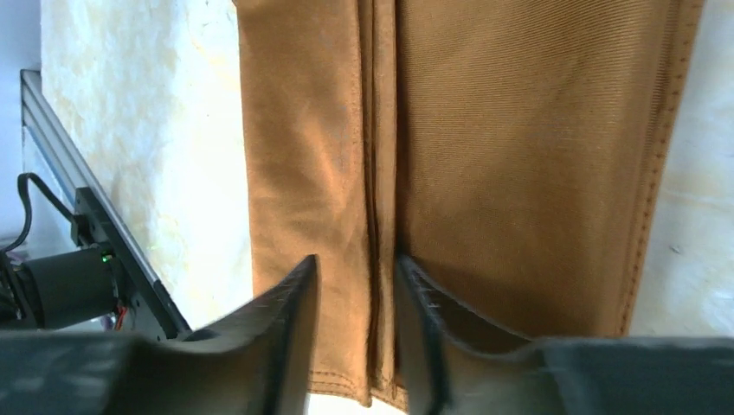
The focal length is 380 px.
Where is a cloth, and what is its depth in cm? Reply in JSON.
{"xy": [460, 121], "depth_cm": 12.4}
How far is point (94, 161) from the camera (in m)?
0.35
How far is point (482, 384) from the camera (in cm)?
4.7
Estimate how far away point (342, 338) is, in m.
0.16
